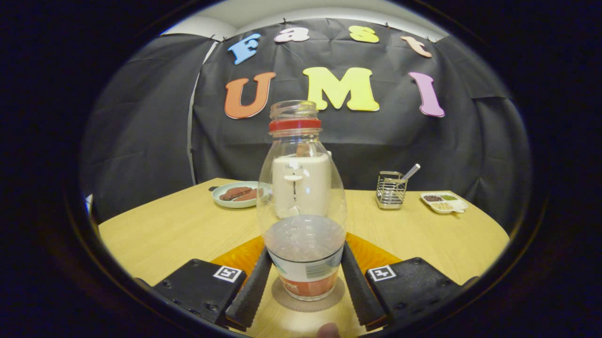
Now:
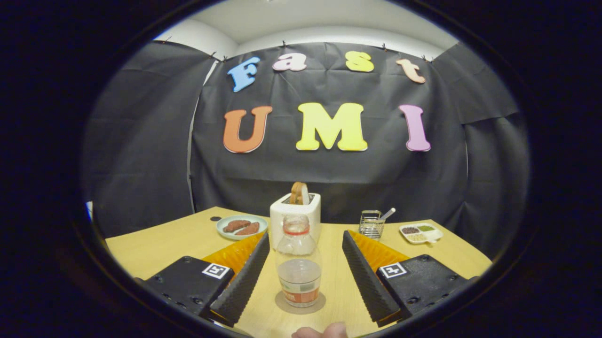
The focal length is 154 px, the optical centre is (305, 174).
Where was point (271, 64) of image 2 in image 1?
[272, 38]
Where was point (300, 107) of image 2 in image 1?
[305, 71]
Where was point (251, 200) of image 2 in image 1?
[254, 167]
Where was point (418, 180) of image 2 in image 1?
[434, 147]
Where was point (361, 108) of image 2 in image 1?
[369, 72]
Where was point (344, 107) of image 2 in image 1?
[352, 70]
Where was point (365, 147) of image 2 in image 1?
[376, 108]
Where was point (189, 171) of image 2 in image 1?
[190, 144]
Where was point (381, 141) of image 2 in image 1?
[393, 102]
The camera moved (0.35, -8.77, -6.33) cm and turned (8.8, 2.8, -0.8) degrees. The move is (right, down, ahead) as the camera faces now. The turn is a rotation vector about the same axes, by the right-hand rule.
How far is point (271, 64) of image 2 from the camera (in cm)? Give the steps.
Match in image 1: (272, 38)
Lens distortion: too large to triangulate
Estimated depth ≈ 83.8 cm
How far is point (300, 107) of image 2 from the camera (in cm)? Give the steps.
Match in image 1: (305, 71)
Lens distortion: too large to triangulate
Estimated depth ≈ 75.9 cm
